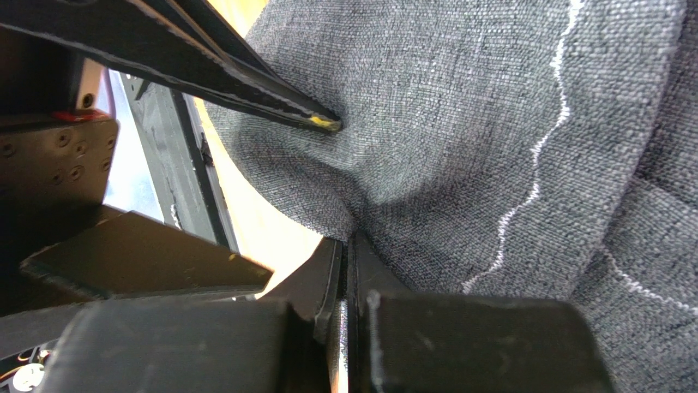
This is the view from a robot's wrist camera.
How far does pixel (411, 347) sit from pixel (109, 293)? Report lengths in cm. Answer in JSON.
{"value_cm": 11.1}

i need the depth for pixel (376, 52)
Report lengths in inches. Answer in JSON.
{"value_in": 4.5}

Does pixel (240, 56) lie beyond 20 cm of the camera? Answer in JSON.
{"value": false}

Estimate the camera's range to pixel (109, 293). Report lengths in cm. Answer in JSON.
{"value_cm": 10.8}

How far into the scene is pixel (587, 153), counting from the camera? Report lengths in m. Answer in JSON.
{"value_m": 0.083}

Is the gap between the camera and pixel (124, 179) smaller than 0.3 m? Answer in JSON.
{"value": false}

